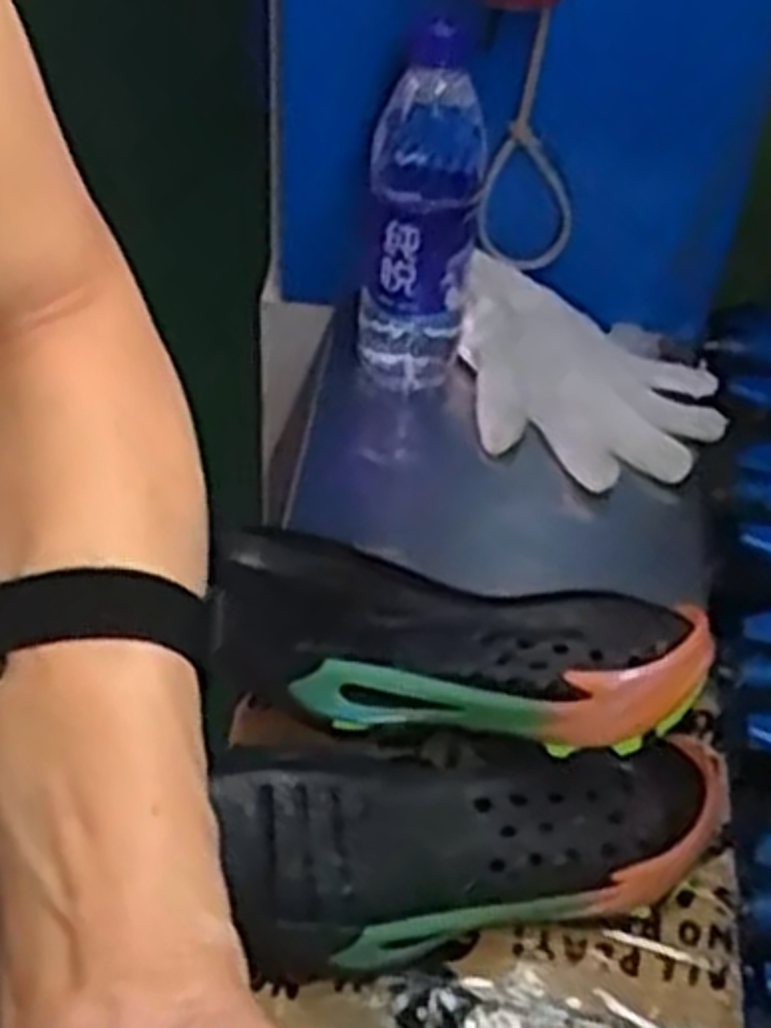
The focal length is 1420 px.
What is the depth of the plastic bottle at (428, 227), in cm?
82.4
